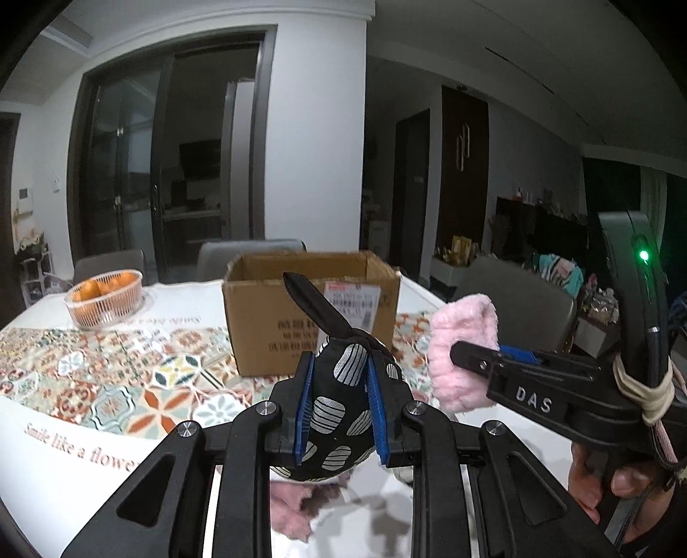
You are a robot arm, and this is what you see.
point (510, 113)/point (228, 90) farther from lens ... Point (510, 113)
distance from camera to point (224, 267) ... 2.5 feet
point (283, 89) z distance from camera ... 3.9 feet
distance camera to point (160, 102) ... 3.5 feet
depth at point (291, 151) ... 4.4 feet
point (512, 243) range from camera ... 8.7 feet
